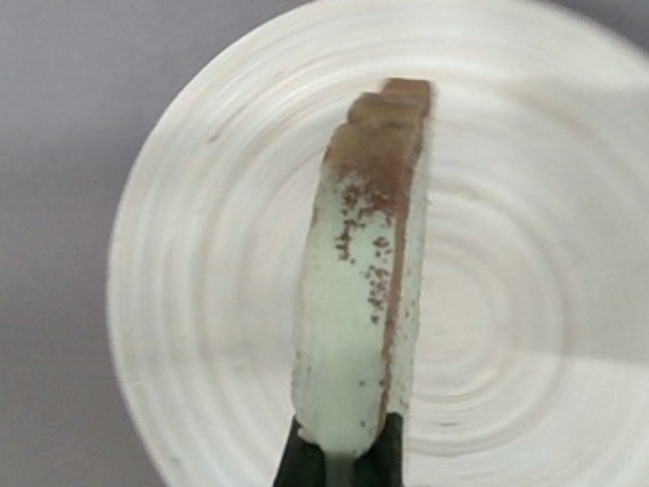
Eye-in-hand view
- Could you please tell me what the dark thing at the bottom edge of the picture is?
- The gripper's black fingers
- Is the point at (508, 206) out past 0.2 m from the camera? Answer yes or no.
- Yes
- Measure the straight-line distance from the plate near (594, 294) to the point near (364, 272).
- 0.215 m
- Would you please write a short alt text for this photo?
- A black gripper holds a pale green and brown object above a round, whitish surface with concentric rings.
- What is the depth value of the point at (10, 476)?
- 0.494 m
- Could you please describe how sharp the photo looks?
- Soft and slightly blurry
